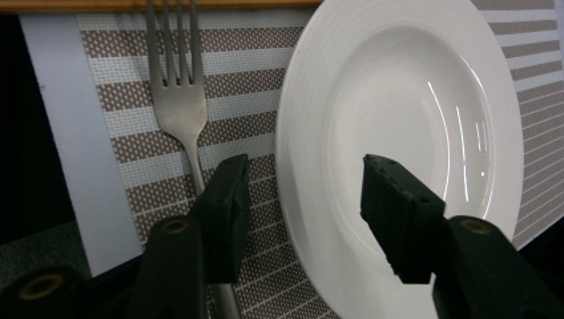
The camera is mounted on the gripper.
camera-nearest of the round white ceramic plate seen at (401, 133) and the striped brown-and-white woven placemat seen at (135, 120) - The striped brown-and-white woven placemat.
nearest to cam (point (282, 297)|point (522, 59)) - Point (282, 297).
deeper object, point (257, 40) vs point (472, 121) - Point (472, 121).
camera depth of point (150, 246) - 6 cm.
